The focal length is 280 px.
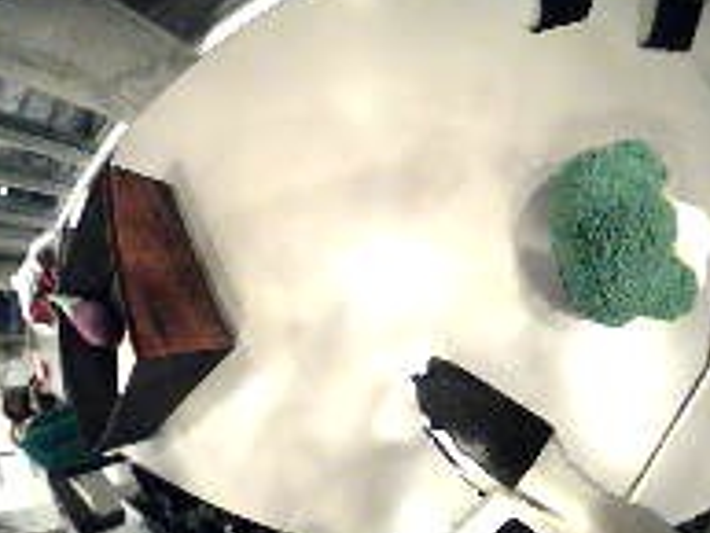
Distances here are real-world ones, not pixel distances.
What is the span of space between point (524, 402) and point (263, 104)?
1.704 ft

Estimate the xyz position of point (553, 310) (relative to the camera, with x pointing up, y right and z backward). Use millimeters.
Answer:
(-36, 174, -206)

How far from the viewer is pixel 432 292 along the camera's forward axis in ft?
0.834

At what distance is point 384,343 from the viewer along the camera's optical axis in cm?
26.6

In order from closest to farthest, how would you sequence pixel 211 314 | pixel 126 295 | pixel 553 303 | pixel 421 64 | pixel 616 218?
pixel 616 218, pixel 553 303, pixel 126 295, pixel 421 64, pixel 211 314

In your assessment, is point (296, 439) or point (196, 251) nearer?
point (296, 439)

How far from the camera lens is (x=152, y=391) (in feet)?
0.932

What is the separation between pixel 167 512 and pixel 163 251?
56.8 centimetres

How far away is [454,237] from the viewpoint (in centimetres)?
25.3

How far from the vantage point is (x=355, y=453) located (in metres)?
0.259

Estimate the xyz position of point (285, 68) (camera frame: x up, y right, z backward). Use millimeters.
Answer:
(327, -116, -394)

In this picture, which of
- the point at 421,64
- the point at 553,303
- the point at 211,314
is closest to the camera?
the point at 553,303

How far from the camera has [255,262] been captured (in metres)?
0.352

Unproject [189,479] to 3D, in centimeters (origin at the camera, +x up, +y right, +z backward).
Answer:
(-38.3, -31.3, -37.1)

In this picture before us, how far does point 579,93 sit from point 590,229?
0.660 feet

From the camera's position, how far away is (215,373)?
36.1 centimetres

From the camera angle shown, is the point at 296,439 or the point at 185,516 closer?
the point at 296,439

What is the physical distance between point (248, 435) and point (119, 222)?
0.342 m

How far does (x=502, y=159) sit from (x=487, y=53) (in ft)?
0.504

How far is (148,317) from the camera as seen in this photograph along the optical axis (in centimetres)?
26.4

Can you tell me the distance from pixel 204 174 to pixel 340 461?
47.7cm

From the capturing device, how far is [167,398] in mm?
336

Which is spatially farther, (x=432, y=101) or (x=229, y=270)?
(x=229, y=270)
